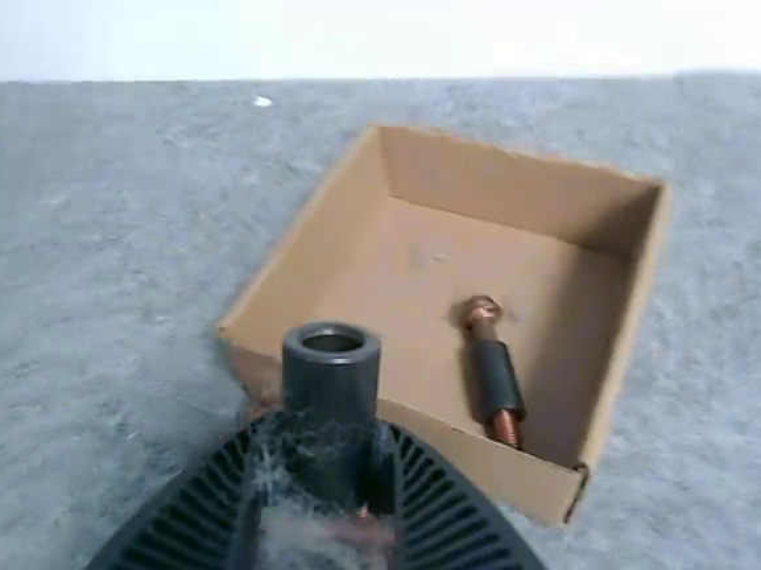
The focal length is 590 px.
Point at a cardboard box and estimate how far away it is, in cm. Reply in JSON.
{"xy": [426, 221], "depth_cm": 34.0}
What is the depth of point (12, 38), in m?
0.465
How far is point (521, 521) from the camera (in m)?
0.234
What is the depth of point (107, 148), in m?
0.424
